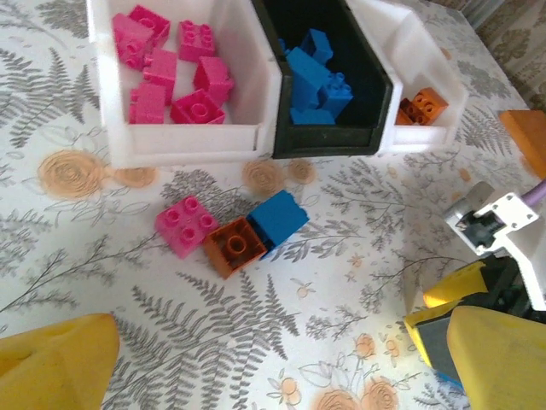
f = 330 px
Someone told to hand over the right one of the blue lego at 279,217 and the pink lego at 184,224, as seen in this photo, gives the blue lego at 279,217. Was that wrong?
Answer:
No
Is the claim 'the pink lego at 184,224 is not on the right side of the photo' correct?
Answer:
Yes
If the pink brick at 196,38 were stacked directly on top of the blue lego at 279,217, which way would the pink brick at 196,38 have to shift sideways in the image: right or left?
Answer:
Right
